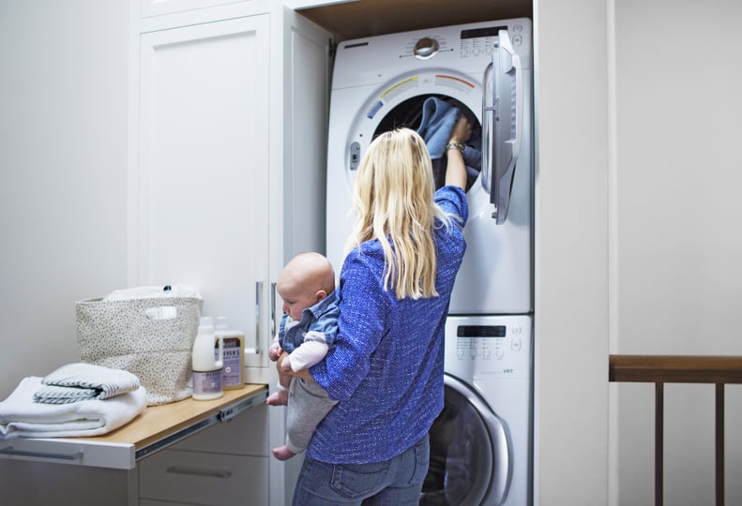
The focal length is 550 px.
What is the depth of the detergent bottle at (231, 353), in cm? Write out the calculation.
Edge pixels: (226, 317), (227, 390)
Real span ≈ 23.5 cm
Span in pixels = √((227 − 226)² + (390 − 317)²) = 73 px
Depth = focal length × real span ÷ span in pixels = 550 × 23.5 ÷ 73 = 177.1 cm
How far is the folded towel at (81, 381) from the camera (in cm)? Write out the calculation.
Edge pixels: (33, 397), (142, 386)
Real span ≈ 27.4 cm
Span in pixels = √((142 − 33)² + (397 − 386)²) = 110 px
Depth = focal length × real span ÷ span in pixels = 550 × 27.4 ÷ 110 = 137.0 cm
